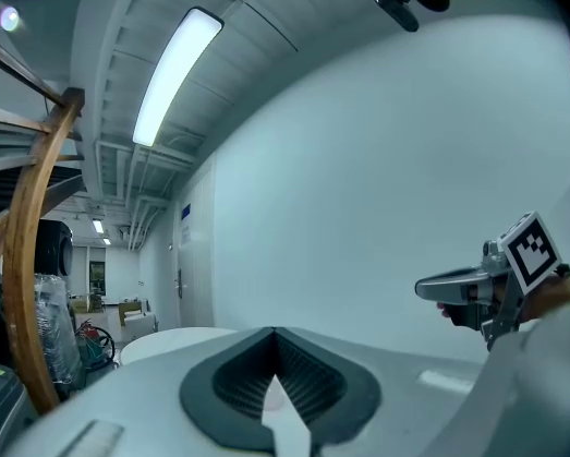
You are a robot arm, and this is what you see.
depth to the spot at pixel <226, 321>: 35.7 inches
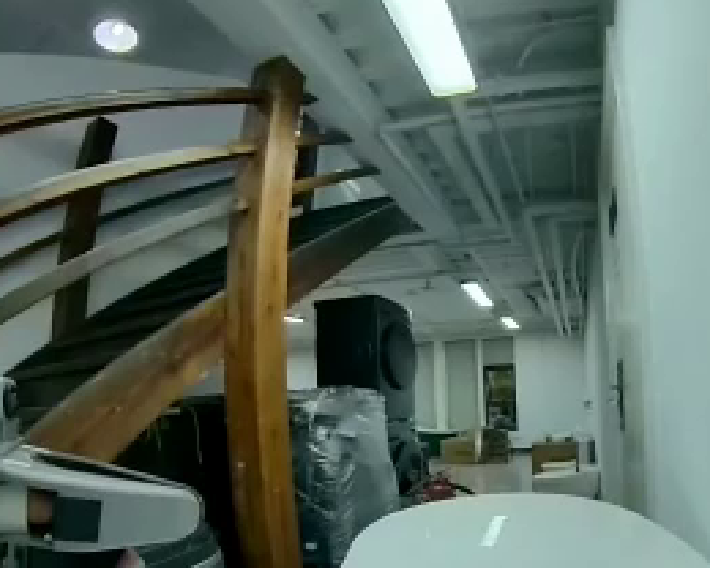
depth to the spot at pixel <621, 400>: 56.2 inches
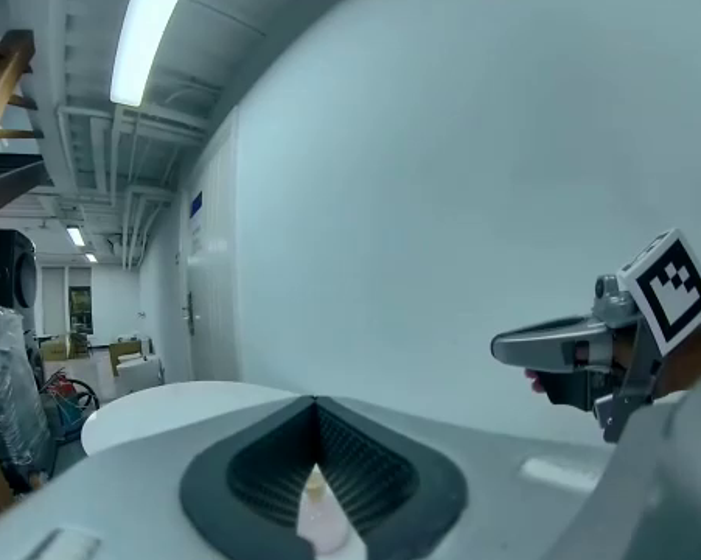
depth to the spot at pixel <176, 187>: 70.9 inches
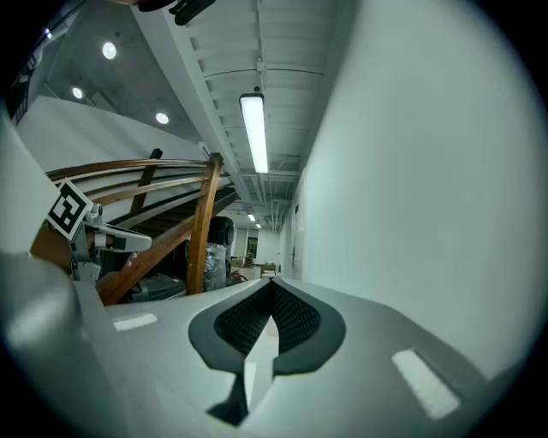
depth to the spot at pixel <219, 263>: 72.2 inches
